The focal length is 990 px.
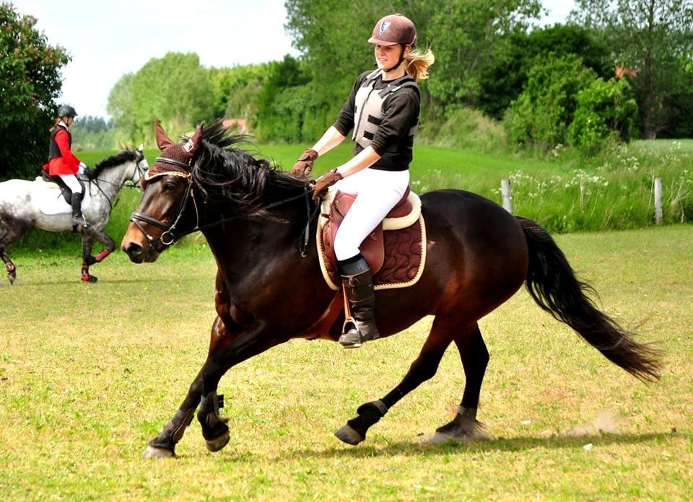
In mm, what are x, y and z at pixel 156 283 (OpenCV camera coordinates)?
(-3322, 574, 17344)

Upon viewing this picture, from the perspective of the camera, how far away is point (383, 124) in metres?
6.31

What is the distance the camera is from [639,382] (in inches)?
339

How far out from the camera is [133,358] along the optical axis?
10102mm

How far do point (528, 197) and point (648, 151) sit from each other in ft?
37.8

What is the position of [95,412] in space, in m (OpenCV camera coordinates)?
(-1.94, 1.25, 7.66)

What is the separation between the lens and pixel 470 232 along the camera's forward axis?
698cm

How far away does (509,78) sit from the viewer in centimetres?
5966

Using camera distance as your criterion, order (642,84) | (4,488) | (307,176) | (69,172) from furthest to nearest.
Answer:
(642,84)
(69,172)
(307,176)
(4,488)

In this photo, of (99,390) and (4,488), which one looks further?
(99,390)

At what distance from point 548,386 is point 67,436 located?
160 inches

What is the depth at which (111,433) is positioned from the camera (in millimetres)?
7016

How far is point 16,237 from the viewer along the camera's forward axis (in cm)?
1772

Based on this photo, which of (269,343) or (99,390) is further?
(99,390)

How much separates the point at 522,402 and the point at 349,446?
192 cm

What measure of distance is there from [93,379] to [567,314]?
4.28 m

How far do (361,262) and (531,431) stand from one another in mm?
1908

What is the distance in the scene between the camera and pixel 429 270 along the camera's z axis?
6.76 meters

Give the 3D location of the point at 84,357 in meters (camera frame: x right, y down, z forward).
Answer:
(-2.67, 1.09, 10.15)

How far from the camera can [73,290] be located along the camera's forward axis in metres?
16.3

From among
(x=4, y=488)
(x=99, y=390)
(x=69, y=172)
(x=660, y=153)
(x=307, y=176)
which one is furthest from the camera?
(x=660, y=153)

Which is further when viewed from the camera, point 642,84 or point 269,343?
point 642,84

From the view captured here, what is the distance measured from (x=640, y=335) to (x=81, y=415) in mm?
6549
